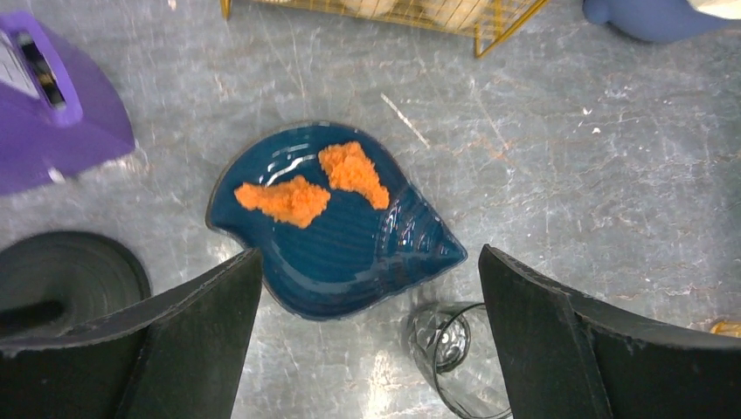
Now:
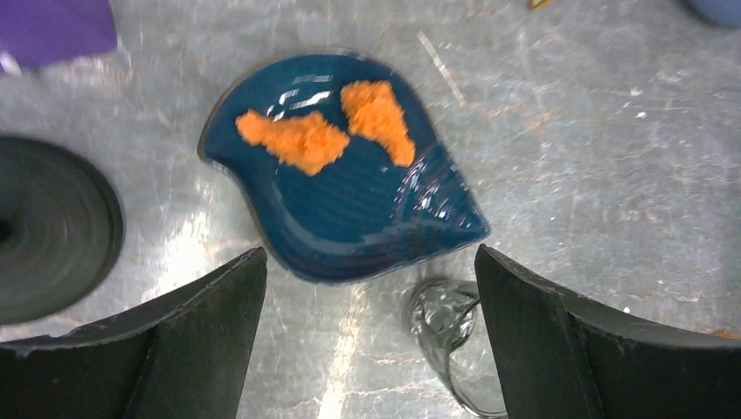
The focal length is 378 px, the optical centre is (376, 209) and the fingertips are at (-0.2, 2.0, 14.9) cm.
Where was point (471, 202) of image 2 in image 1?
[445, 231]
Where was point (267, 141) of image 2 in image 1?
[262, 205]
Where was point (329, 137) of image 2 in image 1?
[312, 195]
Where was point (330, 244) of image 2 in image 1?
[327, 285]
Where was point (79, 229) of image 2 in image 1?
[116, 299]
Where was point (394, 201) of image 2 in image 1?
[379, 240]
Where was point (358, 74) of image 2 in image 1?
[331, 139]
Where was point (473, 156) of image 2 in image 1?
[445, 191]
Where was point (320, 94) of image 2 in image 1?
[301, 159]
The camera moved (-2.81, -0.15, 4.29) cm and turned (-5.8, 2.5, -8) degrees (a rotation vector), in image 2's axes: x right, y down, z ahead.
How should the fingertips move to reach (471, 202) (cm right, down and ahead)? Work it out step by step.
Match in image 1: (445, 231)
Lens distortion: small
Corrected for the turn = (445, 231) rotated by (5.8, -2.5, 8) degrees = (427, 201)
Shift in x = 427 - 471 = -44 px
Pixels from centre = 427 - 376 = 51 px
Depth = (focal length * move right - pixels from centre * move ahead) / shift = (378 * (-2.81) - 51 * 4.29) / (-44) = (-1062.18 - 218.79) / (-44) = -1280.97 / (-44) = 29.1 cm
Right of the camera = (x - centre x) * depth / focal length = (471 - 376) * 29.1 / 378 = 7.3 cm
Down from the camera = (y - centre y) * depth / focal length = (202 - 209) * 29.1 / 378 = -0.5 cm
Offset = (right, down, depth) - fingertips = (7.3, -0.5, 29.1) - (-0.2, 2.0, 14.9) = (7.5, -2.5, 14.2) cm
Between the fingers? no
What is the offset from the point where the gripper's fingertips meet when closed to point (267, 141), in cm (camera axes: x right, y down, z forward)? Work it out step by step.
Match in image 1: (262, 205)
Lens distortion: small
Corrected for the turn = (262, 205) rotated by (5.8, -2.5, 8) degrees = (247, 149)
Shift in x = 247 - 267 = -20 px
Pixels from centre = 247 - 376 = -129 px
Depth = (focal length * move right - pixels from centre * move ahead) / shift = (378 * (-2.81) - (-129) * 4.29) / (-20) = (-1062.18 - (-553.41)) / (-20) = -508.77 / (-20) = 25.4 cm
Right of the camera = (x - centre x) * depth / focal length = (267 - 376) * 25.4 / 378 = -7.3 cm
Down from the camera = (y - centre y) * depth / focal length = (141 - 209) * 25.4 / 378 = -4.6 cm
Offset = (right, down, depth) - fingertips = (-7.3, -4.6, 25.4) - (-0.2, 2.0, 14.9) = (-7.1, -6.6, 10.5) cm
Between the fingers? no
